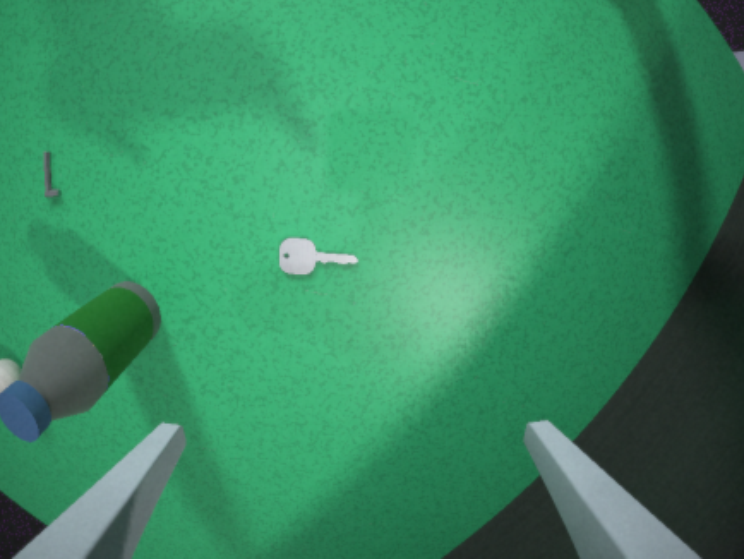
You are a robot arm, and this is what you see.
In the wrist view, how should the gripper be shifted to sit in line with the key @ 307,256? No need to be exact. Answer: left 3 centimetres; up 1 centimetre
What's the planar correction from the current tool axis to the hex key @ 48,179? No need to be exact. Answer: left 24 centimetres; up 8 centimetres
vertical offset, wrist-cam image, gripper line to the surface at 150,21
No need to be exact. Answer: up 19 centimetres
